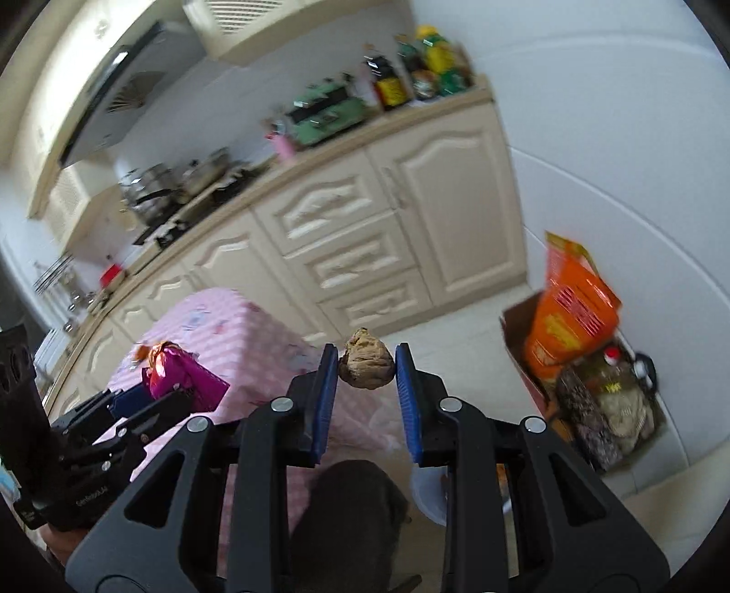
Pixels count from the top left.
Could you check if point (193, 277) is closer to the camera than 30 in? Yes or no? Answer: no
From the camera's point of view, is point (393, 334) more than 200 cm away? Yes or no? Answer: no
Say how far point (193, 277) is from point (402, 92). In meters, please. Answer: 1.060 m
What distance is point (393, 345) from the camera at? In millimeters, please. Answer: 1146 mm
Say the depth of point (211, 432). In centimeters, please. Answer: 6.6 cm
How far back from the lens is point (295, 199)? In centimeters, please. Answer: 81.5 cm
